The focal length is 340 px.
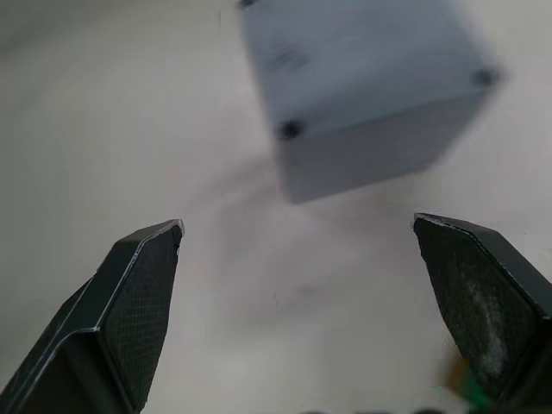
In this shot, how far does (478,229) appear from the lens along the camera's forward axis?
0.251 ft

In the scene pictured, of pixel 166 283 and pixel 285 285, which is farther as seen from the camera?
pixel 285 285

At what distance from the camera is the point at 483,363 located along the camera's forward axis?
0.232ft

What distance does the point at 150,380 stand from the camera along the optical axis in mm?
74

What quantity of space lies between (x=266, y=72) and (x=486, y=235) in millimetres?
81

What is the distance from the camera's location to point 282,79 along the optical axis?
11.2 cm

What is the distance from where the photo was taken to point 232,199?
0.526 feet

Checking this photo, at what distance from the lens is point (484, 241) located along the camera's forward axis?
0.071 m

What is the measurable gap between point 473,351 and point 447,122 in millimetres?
79

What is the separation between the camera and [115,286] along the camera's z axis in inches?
2.50

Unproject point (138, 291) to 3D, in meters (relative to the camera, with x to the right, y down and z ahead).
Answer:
(-0.028, 0.018, 0.069)

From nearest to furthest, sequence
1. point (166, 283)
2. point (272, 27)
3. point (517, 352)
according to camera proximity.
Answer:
point (517, 352) < point (166, 283) < point (272, 27)

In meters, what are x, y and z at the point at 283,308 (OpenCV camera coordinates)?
(0.003, 0.042, 0.139)

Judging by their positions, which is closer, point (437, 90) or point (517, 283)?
point (517, 283)

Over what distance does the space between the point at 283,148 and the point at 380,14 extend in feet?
0.188

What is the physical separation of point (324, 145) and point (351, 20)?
4.4 cm

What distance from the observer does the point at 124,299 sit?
64mm

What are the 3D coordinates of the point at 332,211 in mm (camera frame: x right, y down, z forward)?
(25, 3, 153)

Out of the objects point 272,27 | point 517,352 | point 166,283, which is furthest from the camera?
point 272,27

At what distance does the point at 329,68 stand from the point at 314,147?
2.6 cm

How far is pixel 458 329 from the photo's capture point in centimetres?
8.0
